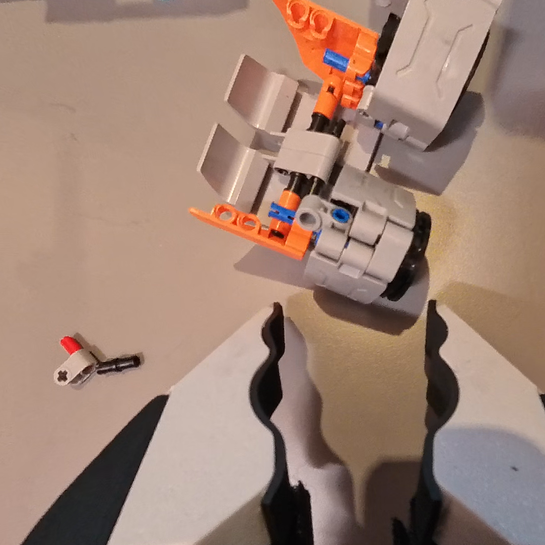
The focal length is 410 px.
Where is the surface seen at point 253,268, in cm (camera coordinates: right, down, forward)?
(-0.5, 0.0, 17.1)

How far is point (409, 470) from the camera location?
134 mm

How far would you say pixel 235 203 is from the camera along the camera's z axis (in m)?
0.169

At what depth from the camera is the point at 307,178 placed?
147mm

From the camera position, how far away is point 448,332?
0.104 m

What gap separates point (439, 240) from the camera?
15.0 cm

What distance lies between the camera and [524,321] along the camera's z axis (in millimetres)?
133

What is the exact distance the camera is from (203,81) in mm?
196

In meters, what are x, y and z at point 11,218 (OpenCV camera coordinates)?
(-0.107, -0.019, 0.210)

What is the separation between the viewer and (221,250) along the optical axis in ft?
0.581

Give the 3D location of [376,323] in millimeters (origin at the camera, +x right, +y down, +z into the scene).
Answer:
(41, 20, 151)

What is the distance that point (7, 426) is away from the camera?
0.618ft
